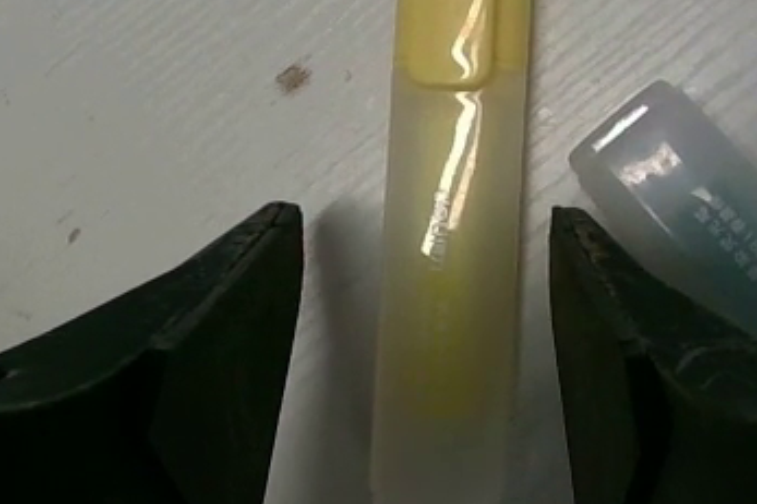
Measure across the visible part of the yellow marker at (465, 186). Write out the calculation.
Actual span ~ 2.3 cm
Edge pixels: (386, 182), (521, 189)
Apparent span = sqrt((521 - 386)**2 + (189 - 182)**2) = 135 px
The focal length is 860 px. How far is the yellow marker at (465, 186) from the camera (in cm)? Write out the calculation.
Distance from the camera = focal length * actual span / apparent span = 860 * 2.3 / 135 = 14.7 cm
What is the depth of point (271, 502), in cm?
15.7
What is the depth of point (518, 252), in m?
0.152
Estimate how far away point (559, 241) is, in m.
0.130
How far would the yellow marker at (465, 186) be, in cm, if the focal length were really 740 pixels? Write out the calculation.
Distance from the camera = focal length * actual span / apparent span = 740 * 2.3 / 135 = 12.6 cm
